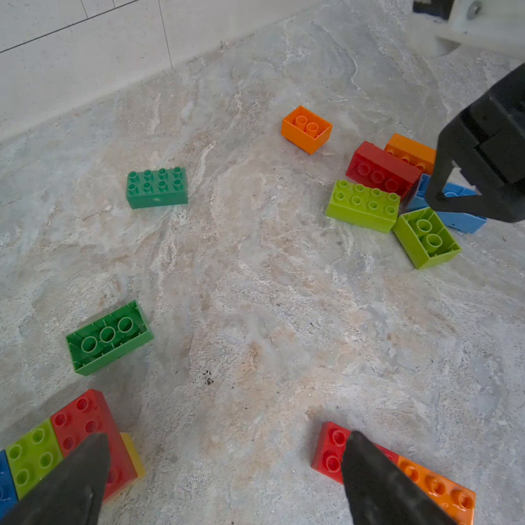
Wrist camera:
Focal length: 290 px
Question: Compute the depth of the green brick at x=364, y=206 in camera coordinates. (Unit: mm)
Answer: About 281 mm from the camera.

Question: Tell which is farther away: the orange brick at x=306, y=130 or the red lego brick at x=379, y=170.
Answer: The orange brick is the more distant one.

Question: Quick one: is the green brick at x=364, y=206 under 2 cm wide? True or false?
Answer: False.

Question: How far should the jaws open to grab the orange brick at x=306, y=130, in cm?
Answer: About 5.4 cm, judging by the image.

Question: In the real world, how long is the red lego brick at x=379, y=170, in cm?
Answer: 6.4 cm or so.

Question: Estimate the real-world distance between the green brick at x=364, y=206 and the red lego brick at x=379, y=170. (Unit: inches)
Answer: Close to 1.6 in.

